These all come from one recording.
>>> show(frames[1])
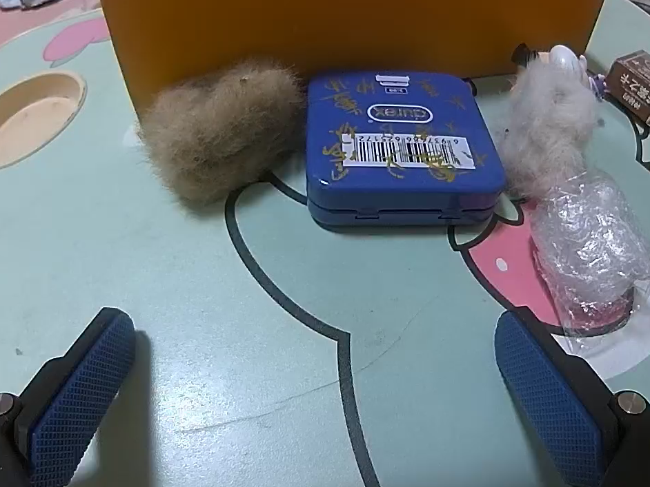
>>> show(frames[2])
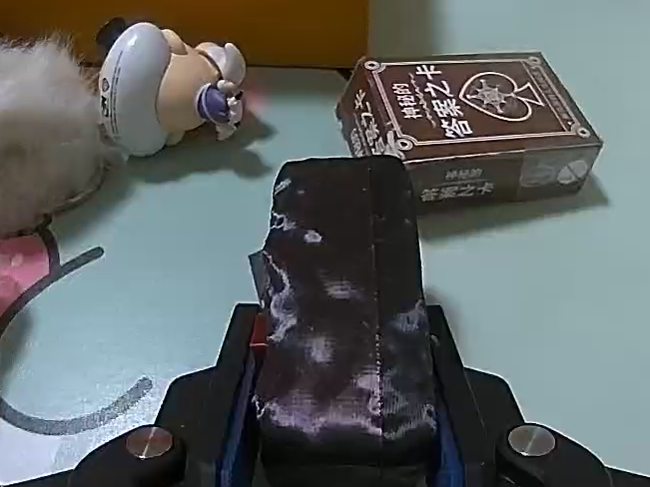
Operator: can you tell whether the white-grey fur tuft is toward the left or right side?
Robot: left
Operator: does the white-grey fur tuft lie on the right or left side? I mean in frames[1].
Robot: right
